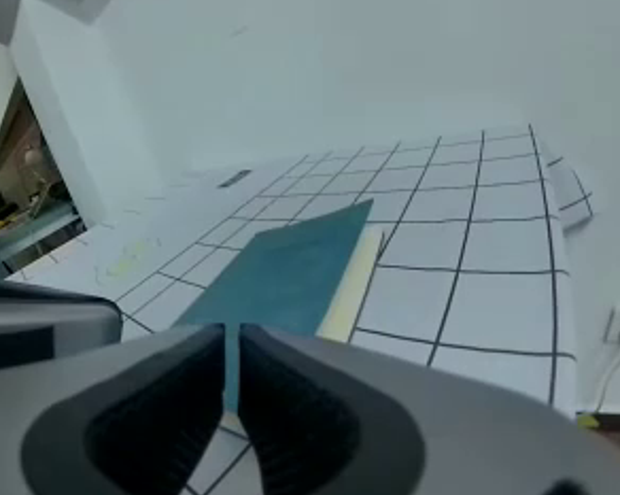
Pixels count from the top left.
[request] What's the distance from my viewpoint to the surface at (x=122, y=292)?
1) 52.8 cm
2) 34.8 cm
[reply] 2
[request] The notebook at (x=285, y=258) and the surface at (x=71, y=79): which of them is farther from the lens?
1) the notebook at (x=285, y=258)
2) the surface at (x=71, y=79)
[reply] 2
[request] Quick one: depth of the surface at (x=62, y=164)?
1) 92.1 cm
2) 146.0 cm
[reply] 1
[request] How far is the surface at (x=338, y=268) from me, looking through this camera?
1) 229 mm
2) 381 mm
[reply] 1
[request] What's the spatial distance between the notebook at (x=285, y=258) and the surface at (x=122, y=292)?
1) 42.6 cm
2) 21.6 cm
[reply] 2
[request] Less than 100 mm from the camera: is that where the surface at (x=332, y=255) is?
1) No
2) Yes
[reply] 1
